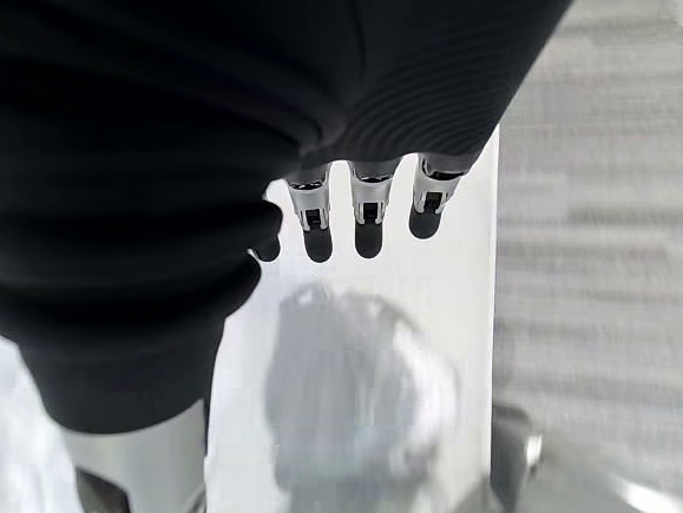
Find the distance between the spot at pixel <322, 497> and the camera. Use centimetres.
24.3 centimetres
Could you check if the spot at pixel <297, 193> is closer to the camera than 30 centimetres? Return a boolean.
true
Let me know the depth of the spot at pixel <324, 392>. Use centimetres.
25.4 centimetres
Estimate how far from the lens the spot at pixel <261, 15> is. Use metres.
0.043 metres
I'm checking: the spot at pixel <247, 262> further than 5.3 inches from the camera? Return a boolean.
false
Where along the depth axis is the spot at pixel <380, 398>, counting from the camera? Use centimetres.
24.6 centimetres
